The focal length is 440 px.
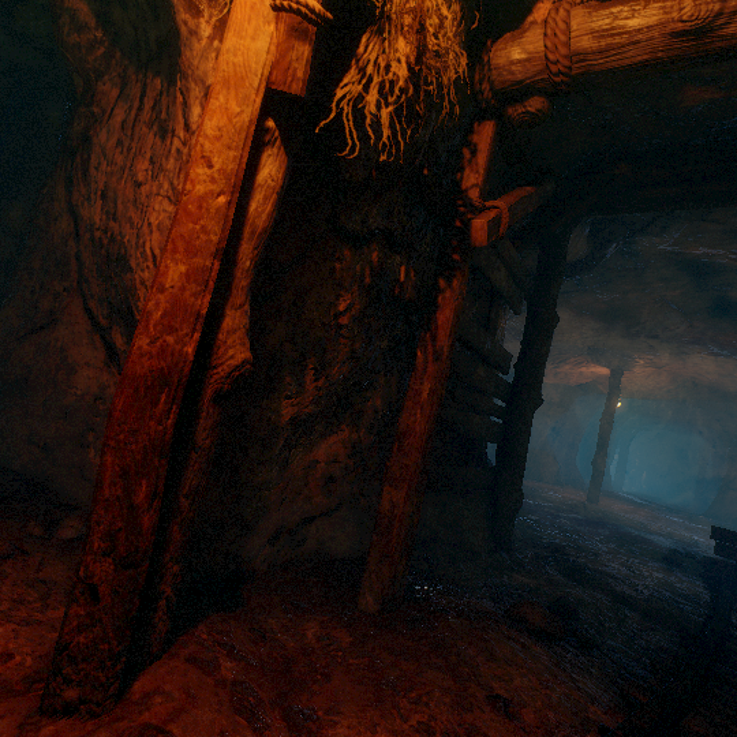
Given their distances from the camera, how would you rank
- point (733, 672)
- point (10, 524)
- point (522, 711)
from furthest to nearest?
point (733, 672), point (10, 524), point (522, 711)

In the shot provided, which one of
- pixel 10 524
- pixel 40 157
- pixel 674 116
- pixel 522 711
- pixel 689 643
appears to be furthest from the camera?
pixel 40 157

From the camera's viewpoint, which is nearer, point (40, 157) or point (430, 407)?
point (430, 407)

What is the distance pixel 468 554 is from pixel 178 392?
395 centimetres

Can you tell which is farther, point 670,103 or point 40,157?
point 40,157

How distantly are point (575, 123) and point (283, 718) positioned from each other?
522 cm

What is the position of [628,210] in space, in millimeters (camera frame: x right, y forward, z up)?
(2797, 4924, 1702)

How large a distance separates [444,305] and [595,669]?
2.70 m

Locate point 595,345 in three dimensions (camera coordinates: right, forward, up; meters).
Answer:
(6.37, 12.72, 0.62)

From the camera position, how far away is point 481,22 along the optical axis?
275 centimetres

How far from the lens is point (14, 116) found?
5.51 m

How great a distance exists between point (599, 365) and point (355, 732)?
16.9 metres

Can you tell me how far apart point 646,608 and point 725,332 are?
25.6 ft

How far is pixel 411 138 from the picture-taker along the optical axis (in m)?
3.08

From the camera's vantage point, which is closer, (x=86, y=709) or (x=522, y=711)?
(x=86, y=709)

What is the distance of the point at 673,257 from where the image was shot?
301 inches

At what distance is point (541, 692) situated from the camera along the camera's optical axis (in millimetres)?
2367

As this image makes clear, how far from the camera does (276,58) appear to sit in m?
1.82

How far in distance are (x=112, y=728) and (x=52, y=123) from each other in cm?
671

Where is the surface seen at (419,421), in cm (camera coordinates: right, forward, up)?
(35, 312, -38)

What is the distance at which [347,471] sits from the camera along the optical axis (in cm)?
389

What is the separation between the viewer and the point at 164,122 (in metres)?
3.34

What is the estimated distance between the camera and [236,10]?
1.77 meters
